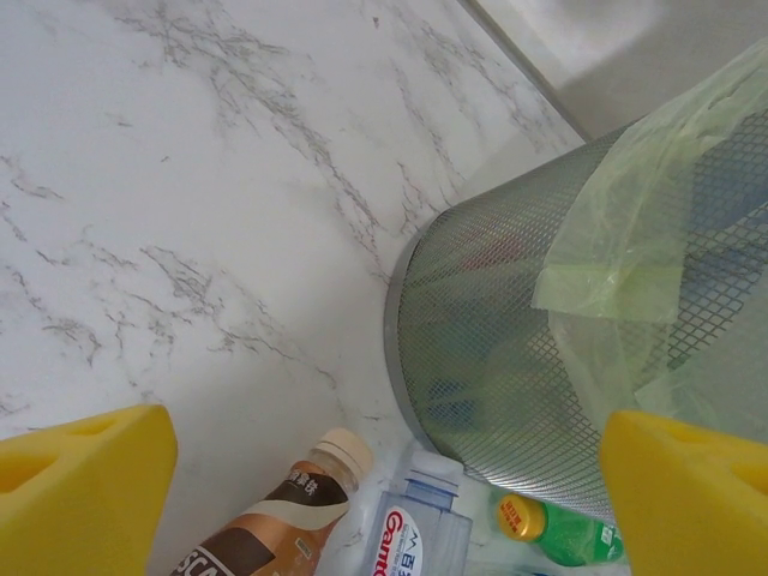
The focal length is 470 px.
Operator: Which appears later when sweeping across the photo from left to right, the yellow cap located at (x=521, y=516) or the brown bottle located at (x=279, y=537)?
Robot: The yellow cap.
Operator: From the camera's view, which of left or right makes the statement 'the yellow-capped green bottle located at (x=571, y=539) lies to the ___ of the brown bottle located at (x=279, y=537)' untrue?
Robot: Left.
Operator: Would a stick that only spans the distance from the camera to the yellow cap located at (x=521, y=516) be long enough to touch the brown bottle located at (x=279, y=537) from the camera?
Robot: Yes.
